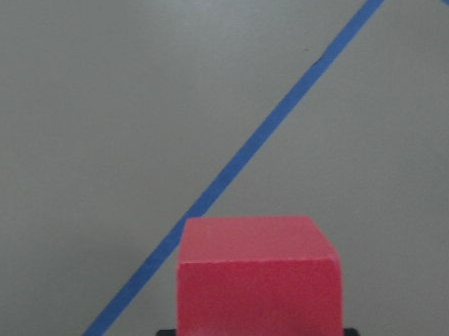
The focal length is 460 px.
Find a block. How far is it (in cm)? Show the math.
Position in the image: (260, 278)
Endpoints: (178, 277), (340, 277)
Size in the image = 340 − 178 = 162 px
Real size ≈ 4.6 cm
Distance = focal length × real size / size in the image = 460 × 4.6 / 162 = 13.1 cm
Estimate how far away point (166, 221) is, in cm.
30.9
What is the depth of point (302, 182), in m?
0.311
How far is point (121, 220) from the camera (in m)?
0.310
